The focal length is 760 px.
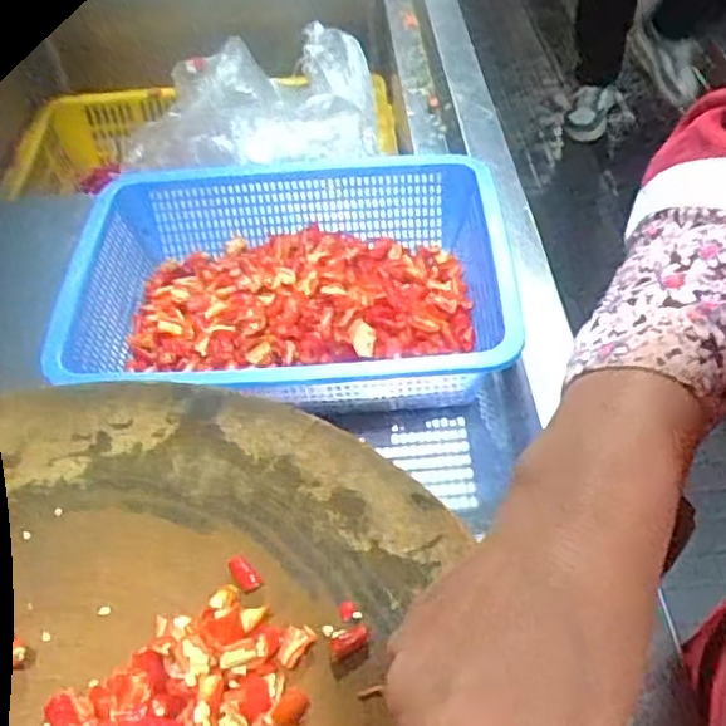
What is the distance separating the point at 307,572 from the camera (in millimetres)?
370

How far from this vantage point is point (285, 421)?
1.400 feet

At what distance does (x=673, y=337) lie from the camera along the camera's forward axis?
25.1 centimetres

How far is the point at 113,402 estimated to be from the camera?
44.2cm

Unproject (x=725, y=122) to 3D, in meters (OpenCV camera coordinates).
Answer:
(0.141, -0.094, 0.297)

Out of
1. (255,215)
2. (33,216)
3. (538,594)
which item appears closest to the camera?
(538,594)

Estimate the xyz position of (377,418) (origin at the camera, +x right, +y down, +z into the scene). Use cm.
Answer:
(1.0, 3.9, 53.3)

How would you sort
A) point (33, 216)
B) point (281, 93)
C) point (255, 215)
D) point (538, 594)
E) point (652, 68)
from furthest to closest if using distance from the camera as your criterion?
point (652, 68) → point (281, 93) → point (33, 216) → point (255, 215) → point (538, 594)

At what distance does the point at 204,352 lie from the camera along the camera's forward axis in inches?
21.52

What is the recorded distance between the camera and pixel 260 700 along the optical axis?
1.076 ft

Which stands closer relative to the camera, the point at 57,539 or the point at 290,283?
the point at 57,539

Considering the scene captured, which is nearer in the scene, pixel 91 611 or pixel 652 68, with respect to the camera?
pixel 91 611

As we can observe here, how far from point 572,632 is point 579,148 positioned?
7.033ft

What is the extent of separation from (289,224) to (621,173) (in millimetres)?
1816

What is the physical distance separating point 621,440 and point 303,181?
1.422ft

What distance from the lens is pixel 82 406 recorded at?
1.445 ft

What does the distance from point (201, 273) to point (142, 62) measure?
2.668 ft

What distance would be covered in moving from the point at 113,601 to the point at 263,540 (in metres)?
0.076

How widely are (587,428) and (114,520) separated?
0.259 m

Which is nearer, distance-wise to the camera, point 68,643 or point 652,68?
point 68,643

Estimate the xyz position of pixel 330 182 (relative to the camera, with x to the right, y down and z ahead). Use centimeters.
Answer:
(-2.6, -14.4, 61.1)

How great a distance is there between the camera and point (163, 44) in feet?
4.001

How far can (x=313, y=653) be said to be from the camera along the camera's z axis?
0.343 m
